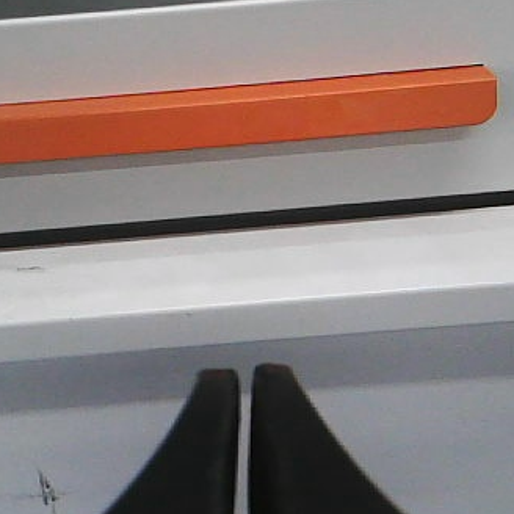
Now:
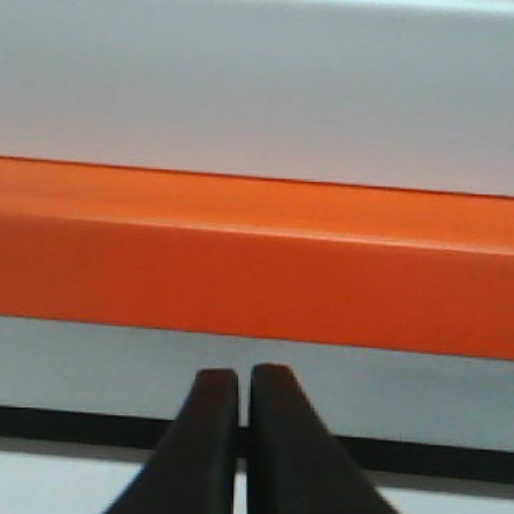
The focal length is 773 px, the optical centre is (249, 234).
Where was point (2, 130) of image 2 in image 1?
[44, 86]
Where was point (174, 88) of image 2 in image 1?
[121, 54]
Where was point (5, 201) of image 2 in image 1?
[54, 113]
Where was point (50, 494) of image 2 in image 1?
[90, 262]
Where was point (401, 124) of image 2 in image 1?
[224, 55]
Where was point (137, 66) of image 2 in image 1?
[103, 46]
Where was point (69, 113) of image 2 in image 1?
[75, 73]
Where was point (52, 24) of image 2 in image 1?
[63, 32]
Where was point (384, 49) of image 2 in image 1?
[209, 23]
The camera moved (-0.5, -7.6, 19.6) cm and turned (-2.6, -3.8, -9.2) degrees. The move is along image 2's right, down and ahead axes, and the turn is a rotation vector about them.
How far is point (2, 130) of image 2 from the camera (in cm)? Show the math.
Same point in image 1: (44, 86)
Lens distortion: small
Corrected for the turn = (44, 86) rotated by (2.6, 3.8, 9.2) degrees = (125, 25)
Shift in x = 125 − 2 = 123 px
Pixels from centre = 125 − 249 = -124 px
Depth = (focal length × move right − pixels from centre × move ahead) / shift = (773 × (-0.5) − (-124) × 19.6) / 123 = (-386.5 − (-2430.4)) / 123 = 2043.9 / 123 = 16.6 cm
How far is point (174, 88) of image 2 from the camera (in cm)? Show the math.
Same point in image 1: (121, 54)
Lens distortion: small
Corrected for the turn = (121, 54) rotated by (2.6, 3.8, 9.2) degrees = (205, 4)
Shift in y = 4 − 88 = -84 px
Pixels from centre = 4 − 234 = -230 px
Depth = (focal length × move down − pixels from centre × move ahead) / shift = (773 × (-7.6) − (-230) × 19.6) / (-84) = (-5874.8 − (-4508)) / (-84) = -1366.8 / (-84) = 16.3 cm
